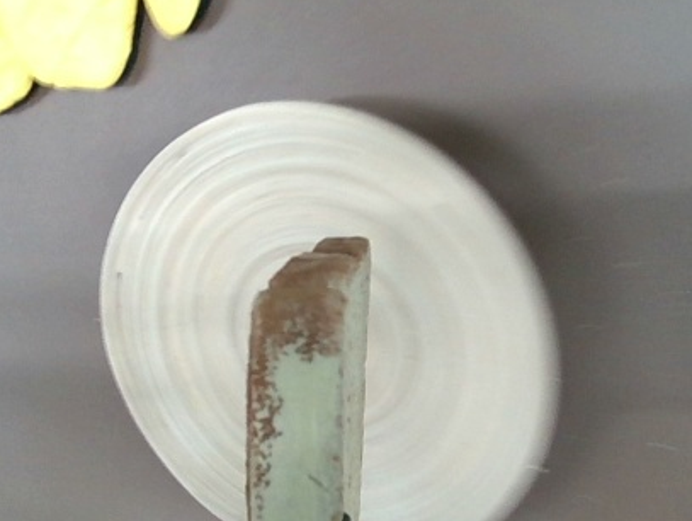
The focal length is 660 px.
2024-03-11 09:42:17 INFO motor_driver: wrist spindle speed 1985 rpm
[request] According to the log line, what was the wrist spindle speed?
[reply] 1985 rpm
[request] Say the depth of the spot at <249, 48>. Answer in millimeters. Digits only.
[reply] 411
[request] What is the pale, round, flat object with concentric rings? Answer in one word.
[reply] Plate
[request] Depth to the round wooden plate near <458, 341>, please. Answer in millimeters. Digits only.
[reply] 381
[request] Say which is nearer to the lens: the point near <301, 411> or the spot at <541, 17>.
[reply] point near <301, 411>
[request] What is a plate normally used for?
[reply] Holding or serving food
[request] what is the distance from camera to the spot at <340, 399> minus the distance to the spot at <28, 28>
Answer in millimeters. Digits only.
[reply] -326
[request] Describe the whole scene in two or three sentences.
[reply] A pale round plate with faint concentric rings lies on a plain grey surface. A worn, pale green bar with brownish patches at its tip reaches over it from the bottom edge. Part of something bright yellow with rounded ends shows in the top left corner.
